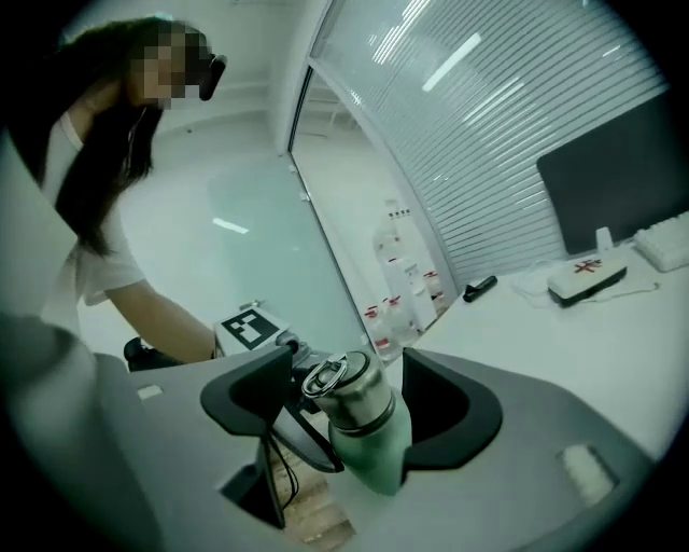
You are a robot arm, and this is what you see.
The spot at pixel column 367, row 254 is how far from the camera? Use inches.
Roughly 74.4 inches
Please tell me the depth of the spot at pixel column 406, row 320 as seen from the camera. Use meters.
Roughly 1.557 meters
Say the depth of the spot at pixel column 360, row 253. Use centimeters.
Roughly 185.1 centimeters
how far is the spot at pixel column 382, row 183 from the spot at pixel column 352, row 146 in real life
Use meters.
Roughly 0.829 meters
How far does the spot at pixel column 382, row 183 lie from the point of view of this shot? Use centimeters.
Roughly 232.6 centimeters
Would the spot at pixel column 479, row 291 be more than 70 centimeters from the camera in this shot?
No
